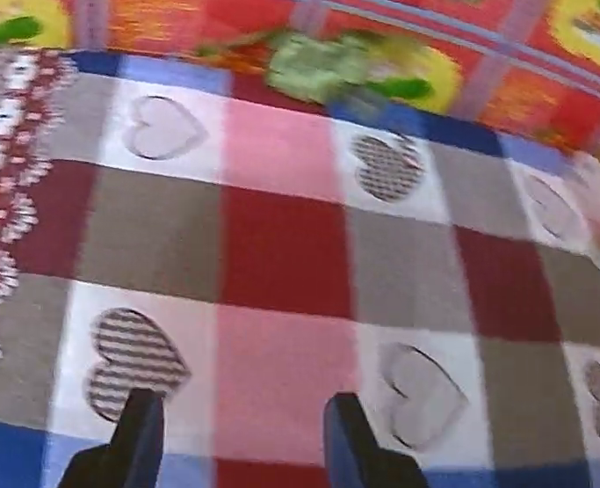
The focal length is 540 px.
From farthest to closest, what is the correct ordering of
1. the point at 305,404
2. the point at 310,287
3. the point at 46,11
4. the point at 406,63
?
1. the point at 406,63
2. the point at 46,11
3. the point at 310,287
4. the point at 305,404

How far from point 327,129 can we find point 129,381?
0.217m

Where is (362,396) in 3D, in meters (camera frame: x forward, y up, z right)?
(0.264, -0.077, 0.032)

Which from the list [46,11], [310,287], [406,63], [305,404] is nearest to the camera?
[305,404]

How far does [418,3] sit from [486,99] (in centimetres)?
11.1

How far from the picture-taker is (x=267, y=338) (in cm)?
26.9

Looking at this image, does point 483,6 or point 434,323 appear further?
point 483,6

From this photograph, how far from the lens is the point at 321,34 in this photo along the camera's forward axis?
1.181 ft

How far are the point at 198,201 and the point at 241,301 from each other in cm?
6.6

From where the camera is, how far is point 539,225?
37.8 centimetres

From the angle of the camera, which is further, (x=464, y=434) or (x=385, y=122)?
(x=385, y=122)

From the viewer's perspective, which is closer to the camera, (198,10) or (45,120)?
(45,120)

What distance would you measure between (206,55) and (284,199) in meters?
0.134

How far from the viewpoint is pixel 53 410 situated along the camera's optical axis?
0.712 ft

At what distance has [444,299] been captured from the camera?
0.313 meters

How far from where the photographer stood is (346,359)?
27.4 cm

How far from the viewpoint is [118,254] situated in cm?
27.1

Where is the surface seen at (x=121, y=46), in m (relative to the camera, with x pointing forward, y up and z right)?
(0.357, 0.145, -0.126)

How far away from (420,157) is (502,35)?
0.114 meters

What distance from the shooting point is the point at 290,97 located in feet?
1.236

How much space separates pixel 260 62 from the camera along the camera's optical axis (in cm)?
37.8

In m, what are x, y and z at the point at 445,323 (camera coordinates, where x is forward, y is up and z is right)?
(0.304, -0.045, 0.085)

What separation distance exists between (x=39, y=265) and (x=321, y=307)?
0.493 feet
